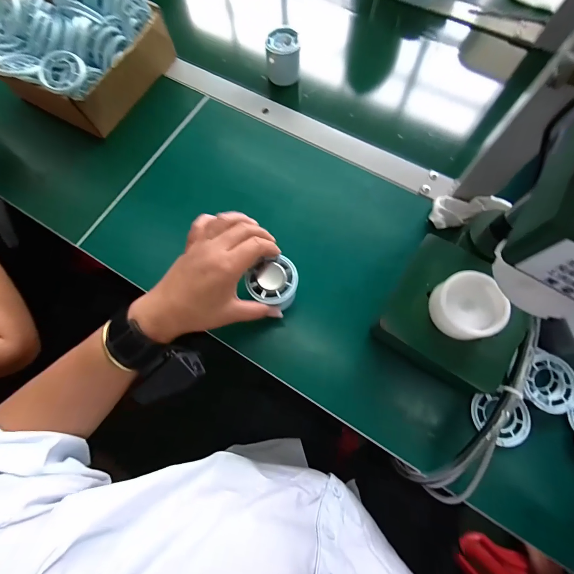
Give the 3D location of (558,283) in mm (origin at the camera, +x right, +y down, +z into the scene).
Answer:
(122, -2, 133)

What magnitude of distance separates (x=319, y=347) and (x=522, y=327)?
21.8cm

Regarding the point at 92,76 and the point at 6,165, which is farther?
the point at 6,165

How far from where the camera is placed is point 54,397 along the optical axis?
0.28 meters

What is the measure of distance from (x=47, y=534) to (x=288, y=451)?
290 millimetres

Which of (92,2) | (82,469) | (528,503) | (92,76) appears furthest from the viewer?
(92,2)

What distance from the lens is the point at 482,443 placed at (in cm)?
28.2

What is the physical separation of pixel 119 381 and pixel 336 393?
251 millimetres

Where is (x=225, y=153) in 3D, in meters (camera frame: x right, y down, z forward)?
(-0.096, -0.207, 0.460)

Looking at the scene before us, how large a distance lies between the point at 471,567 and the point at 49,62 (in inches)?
56.82

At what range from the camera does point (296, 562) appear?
204 mm

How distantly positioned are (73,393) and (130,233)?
238mm

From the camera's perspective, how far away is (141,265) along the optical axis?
46.0 cm

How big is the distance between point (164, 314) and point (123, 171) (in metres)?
0.31

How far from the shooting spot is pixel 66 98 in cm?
38.2

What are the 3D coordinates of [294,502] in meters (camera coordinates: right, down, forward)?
(0.007, 0.199, 0.274)

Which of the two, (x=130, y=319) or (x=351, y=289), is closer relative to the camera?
(x=130, y=319)

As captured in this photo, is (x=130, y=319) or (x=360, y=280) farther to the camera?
(x=360, y=280)

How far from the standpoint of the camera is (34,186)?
1.503ft

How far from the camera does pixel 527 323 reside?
0.950ft

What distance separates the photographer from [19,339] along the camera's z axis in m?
0.42

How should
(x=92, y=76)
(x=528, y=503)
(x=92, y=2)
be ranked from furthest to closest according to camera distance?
(x=92, y=2)
(x=92, y=76)
(x=528, y=503)

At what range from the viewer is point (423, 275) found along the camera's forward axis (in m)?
0.32
